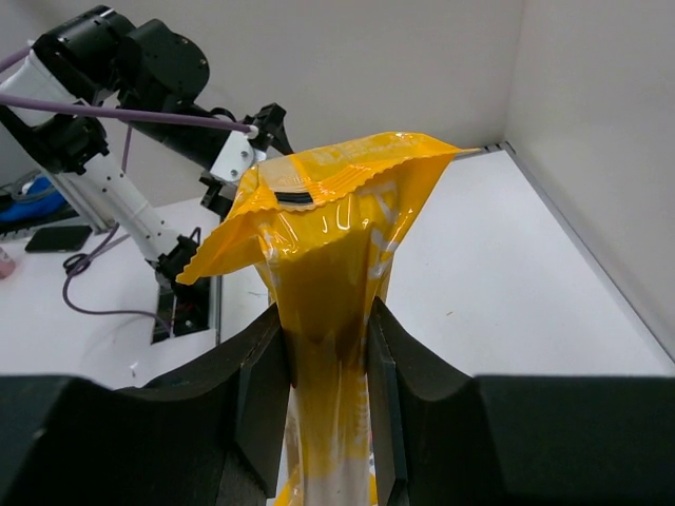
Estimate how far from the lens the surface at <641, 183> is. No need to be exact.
63 cm, roughly.
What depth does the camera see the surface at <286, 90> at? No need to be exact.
Roughly 86 cm from the viewpoint.
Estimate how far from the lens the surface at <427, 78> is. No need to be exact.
Estimated at 90 cm.
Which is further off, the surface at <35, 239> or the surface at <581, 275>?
The surface at <35, 239>, it's more distant.
